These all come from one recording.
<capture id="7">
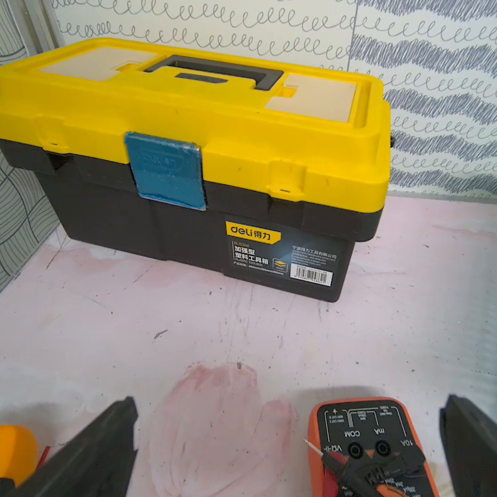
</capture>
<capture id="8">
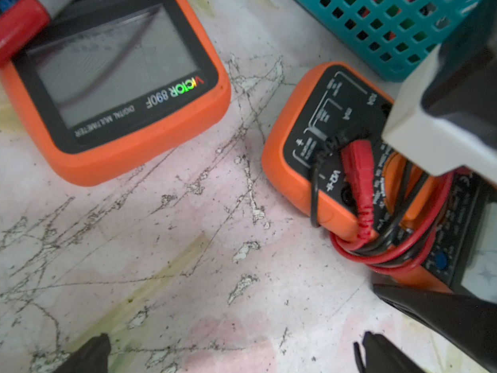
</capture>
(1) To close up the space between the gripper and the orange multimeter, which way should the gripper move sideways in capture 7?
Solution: Right
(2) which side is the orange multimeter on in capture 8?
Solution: Left
